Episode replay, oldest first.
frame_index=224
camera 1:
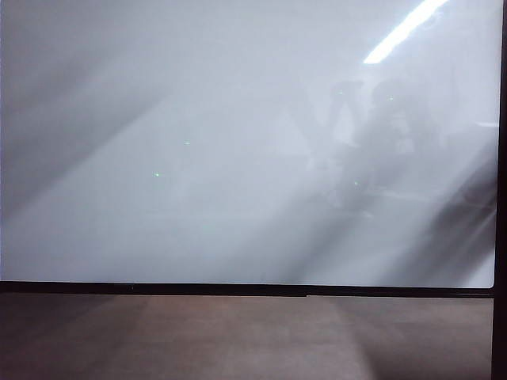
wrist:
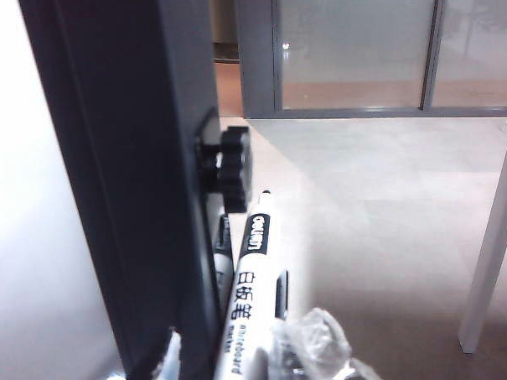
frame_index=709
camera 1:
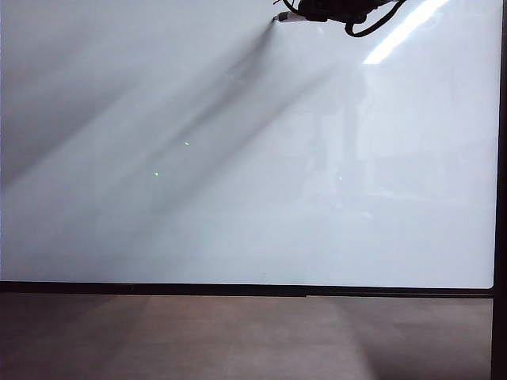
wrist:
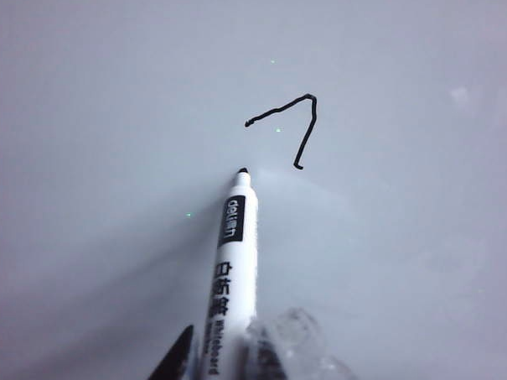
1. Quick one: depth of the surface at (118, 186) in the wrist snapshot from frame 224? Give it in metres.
0.085 metres
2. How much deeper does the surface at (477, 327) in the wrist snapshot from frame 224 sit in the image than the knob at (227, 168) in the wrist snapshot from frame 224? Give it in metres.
0.929 metres
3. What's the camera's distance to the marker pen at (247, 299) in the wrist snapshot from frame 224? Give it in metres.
0.109 metres
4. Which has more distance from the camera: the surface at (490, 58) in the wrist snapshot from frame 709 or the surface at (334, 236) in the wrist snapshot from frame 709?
the surface at (334, 236) in the wrist snapshot from frame 709
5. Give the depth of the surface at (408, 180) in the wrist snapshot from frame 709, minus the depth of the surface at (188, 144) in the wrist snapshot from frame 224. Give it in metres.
0.076 metres
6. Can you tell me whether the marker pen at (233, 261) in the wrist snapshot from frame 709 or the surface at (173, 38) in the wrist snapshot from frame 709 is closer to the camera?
the marker pen at (233, 261) in the wrist snapshot from frame 709
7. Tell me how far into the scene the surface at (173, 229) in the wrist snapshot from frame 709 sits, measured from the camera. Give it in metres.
0.198 metres
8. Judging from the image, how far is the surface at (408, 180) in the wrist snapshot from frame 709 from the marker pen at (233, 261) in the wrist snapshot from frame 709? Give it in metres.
0.082 metres
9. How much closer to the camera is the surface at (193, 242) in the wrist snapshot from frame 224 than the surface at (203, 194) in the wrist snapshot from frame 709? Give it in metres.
0.100 metres
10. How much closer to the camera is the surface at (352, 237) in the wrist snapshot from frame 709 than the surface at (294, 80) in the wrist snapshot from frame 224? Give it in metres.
2.319 metres
